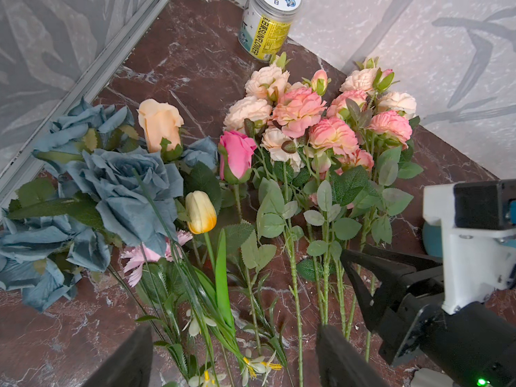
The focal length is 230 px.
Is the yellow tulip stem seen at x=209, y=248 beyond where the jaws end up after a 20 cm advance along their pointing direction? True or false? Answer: False.
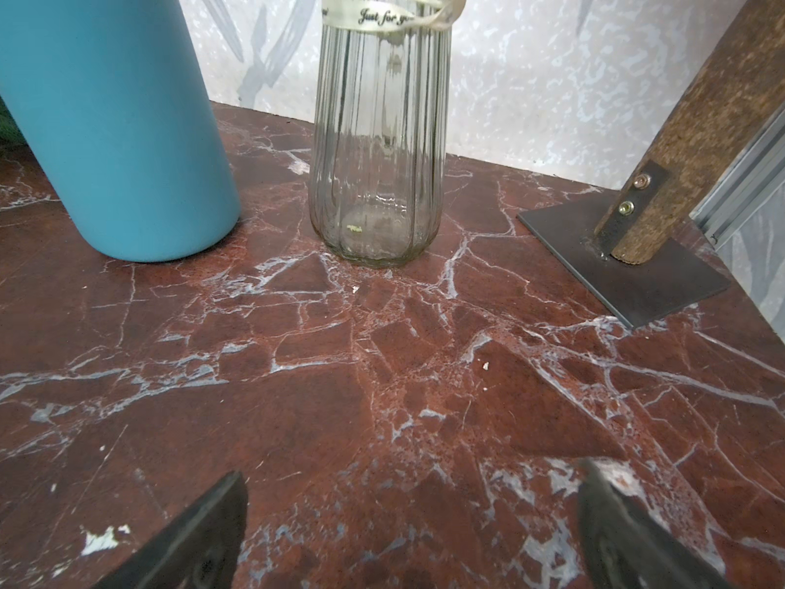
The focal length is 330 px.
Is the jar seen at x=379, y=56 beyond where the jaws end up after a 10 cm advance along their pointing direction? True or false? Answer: True.
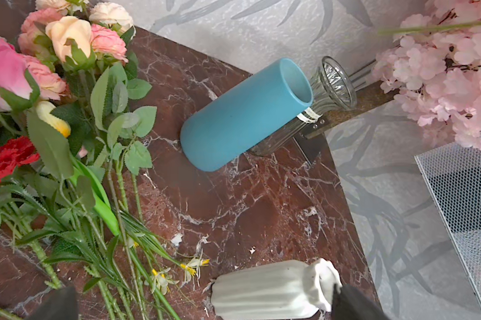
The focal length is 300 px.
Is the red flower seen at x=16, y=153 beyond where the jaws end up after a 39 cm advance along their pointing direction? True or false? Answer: False.
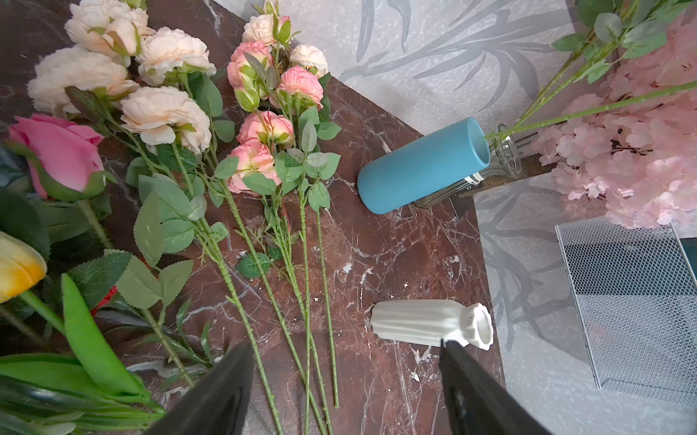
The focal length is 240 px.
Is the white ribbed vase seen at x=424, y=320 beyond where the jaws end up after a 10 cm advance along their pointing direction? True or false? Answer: True.
